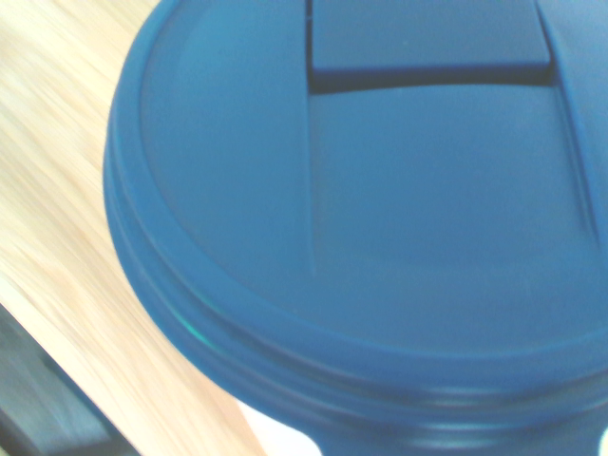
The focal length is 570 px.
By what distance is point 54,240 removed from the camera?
43.8 cm

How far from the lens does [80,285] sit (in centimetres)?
42.9

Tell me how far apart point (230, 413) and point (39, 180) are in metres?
0.231

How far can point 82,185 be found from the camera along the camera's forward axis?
1.466 ft

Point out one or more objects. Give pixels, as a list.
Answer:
- dark blue lid (380,237)

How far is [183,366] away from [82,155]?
18.3cm

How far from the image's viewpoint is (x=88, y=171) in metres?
0.449

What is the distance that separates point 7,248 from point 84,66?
157 millimetres

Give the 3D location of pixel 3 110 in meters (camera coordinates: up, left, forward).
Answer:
(0.090, 0.241, 0.465)

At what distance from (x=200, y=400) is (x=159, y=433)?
0.036m

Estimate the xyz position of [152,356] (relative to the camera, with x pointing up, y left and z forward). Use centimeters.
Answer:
(-9.6, 10.9, 41.4)

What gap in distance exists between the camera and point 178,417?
405mm

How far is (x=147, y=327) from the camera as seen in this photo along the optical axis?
0.418 metres

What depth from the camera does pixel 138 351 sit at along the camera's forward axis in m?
0.416

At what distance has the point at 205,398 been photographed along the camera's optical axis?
0.406 metres
